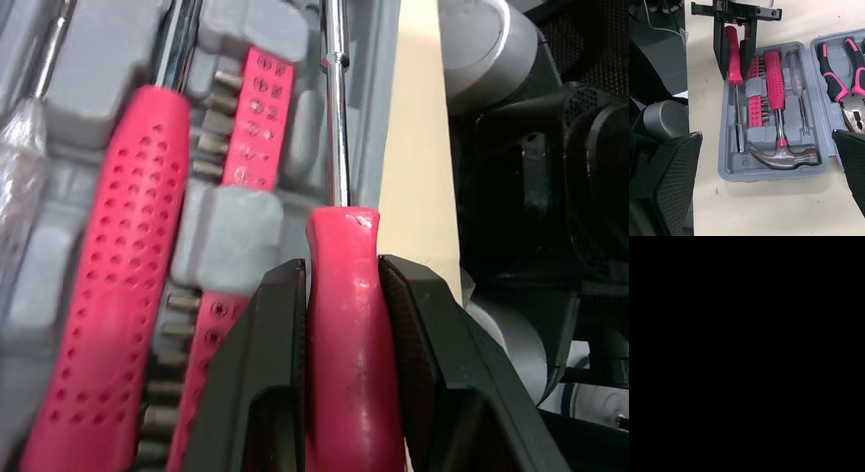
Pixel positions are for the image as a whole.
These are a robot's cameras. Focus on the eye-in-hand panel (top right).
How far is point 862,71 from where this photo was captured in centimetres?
24.2

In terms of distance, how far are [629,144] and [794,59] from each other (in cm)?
29.2

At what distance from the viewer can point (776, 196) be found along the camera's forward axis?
0.215 m

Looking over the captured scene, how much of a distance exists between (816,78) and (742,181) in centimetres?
16.6

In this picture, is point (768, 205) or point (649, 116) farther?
point (649, 116)

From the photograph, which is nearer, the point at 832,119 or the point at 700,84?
the point at 832,119

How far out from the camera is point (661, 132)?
38.0 cm

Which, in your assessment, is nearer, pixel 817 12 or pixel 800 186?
pixel 800 186

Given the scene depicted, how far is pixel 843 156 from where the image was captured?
9.3cm

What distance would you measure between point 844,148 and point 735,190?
16.8 cm

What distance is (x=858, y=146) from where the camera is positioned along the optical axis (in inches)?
3.08

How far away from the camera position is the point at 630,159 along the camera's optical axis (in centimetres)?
29.2

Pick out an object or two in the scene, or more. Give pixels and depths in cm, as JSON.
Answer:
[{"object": "pink-handled hammer", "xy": [780, 153], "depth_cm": 22.1}]

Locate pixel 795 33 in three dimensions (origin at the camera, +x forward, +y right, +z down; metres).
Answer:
(0.348, 0.088, -0.154)

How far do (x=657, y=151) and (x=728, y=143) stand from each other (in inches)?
6.69

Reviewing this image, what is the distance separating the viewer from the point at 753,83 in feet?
0.904

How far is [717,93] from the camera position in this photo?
31.2 centimetres

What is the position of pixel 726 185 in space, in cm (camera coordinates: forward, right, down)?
(23.5, -2.5, 8.2)
